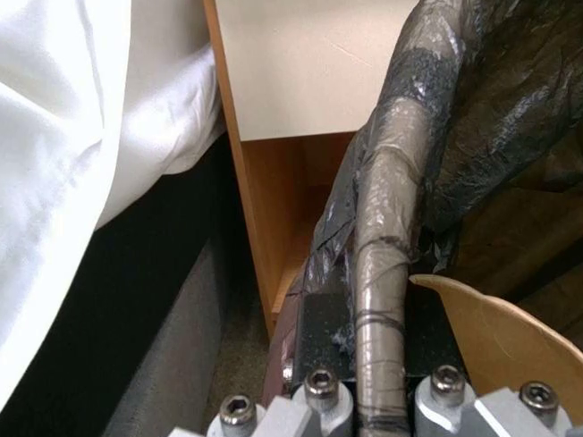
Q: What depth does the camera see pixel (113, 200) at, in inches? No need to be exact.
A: Looks like 14 inches.
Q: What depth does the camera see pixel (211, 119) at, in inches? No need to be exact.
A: Looks like 20 inches.
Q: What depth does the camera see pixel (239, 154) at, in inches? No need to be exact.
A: Looks like 21 inches.
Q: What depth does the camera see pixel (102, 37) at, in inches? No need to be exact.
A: Looks like 9 inches.
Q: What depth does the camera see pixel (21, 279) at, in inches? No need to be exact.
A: Looks like 9 inches.
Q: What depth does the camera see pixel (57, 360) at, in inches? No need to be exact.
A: Looks like 12 inches.
